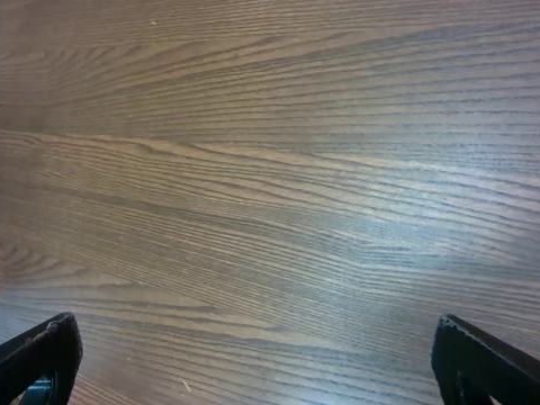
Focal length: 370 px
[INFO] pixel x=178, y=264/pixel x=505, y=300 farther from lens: Pixel x=178, y=264
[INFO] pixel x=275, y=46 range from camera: 15 in
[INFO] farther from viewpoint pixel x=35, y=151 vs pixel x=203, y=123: Pixel x=35, y=151
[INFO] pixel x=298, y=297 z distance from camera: 13 in
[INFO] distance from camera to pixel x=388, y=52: 13 in
